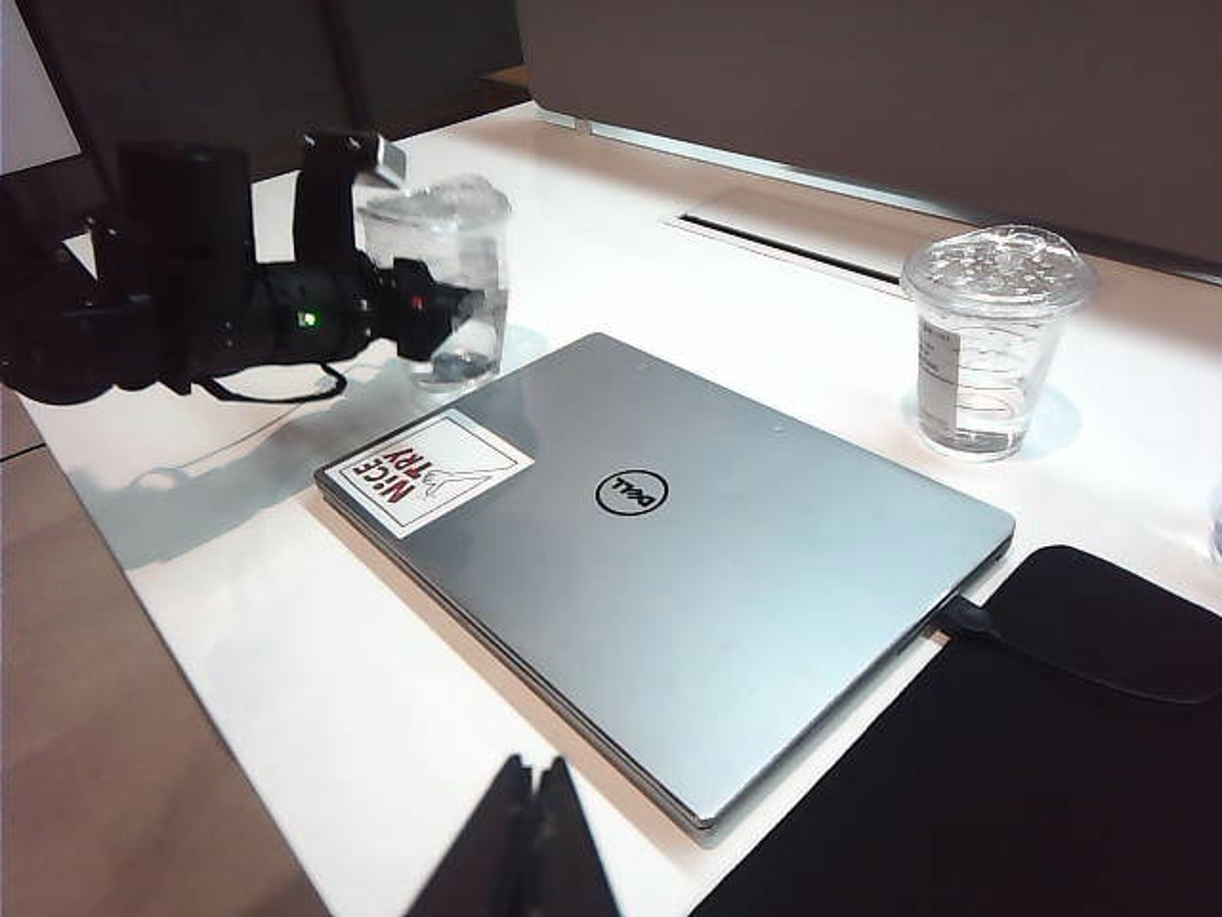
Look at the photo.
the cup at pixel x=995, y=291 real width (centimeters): 7.9
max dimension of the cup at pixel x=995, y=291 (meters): 0.126
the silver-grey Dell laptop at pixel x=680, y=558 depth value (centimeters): 42.9
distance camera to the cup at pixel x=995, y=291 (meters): 0.448
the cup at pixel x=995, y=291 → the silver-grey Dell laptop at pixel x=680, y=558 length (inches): 8.4
